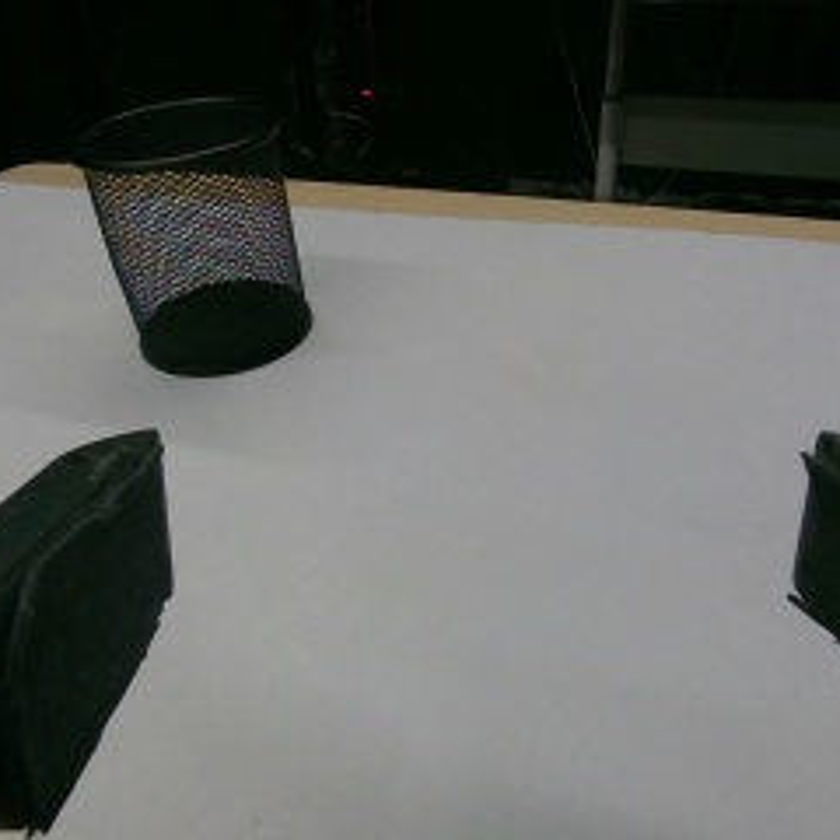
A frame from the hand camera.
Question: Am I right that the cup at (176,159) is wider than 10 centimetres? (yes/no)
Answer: No

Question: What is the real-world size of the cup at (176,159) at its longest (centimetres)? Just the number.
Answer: 12.4

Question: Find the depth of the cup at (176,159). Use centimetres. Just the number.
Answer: 28.0

